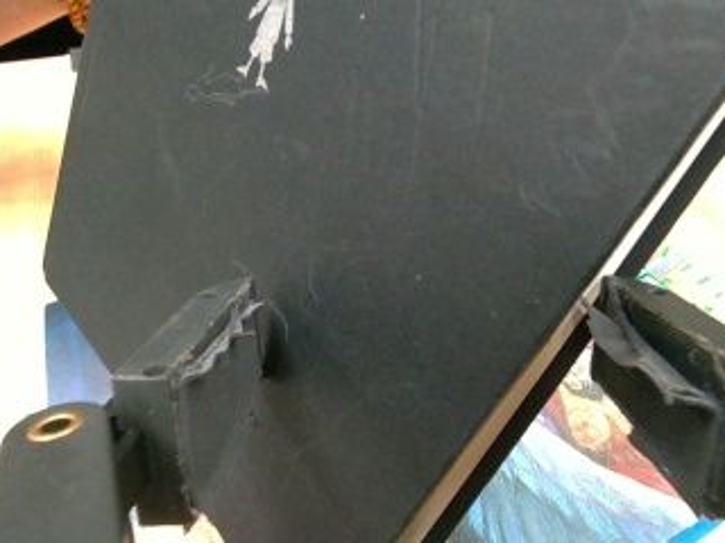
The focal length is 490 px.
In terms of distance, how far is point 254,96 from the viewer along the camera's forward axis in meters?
0.101

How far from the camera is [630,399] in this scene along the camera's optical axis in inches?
2.84

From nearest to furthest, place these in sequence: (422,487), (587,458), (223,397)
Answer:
1. (223,397)
2. (422,487)
3. (587,458)

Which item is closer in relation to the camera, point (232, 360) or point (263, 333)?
point (232, 360)

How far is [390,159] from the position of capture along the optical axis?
0.084 meters

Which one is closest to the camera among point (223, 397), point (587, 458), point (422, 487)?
point (223, 397)

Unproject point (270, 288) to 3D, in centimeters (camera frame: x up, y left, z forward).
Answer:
(-0.3, 1.8, 9.9)

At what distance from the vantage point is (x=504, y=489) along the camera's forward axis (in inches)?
5.29

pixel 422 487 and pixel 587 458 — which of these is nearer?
pixel 422 487

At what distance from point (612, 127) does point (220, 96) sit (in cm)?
7.8

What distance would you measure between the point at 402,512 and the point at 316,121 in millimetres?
77

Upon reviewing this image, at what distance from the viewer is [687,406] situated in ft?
0.203

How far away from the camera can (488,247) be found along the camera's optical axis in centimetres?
8.1

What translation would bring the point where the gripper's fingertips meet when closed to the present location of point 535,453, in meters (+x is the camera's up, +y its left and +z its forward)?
(-0.047, -0.036, 0.029)

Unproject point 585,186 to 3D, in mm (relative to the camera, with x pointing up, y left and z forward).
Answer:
(14, -36, 78)

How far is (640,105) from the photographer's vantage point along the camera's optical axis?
0.074 metres

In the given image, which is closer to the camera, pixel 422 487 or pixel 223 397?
pixel 223 397

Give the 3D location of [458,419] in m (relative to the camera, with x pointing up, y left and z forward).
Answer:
(-0.026, -0.017, 0.086)

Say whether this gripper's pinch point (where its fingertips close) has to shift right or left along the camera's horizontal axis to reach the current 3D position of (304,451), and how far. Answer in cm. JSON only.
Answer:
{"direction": "left", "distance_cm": 2.5}

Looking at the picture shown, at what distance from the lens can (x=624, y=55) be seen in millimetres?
75

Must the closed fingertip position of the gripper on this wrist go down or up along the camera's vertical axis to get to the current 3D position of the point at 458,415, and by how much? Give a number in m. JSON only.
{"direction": "down", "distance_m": 0.019}

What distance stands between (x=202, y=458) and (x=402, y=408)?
3.3 centimetres

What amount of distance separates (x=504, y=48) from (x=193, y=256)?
0.078m

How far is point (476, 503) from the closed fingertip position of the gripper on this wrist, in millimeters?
63

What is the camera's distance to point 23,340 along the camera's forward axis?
0.810 feet

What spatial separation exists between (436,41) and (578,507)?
0.122 metres

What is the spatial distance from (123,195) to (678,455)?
5.41 inches
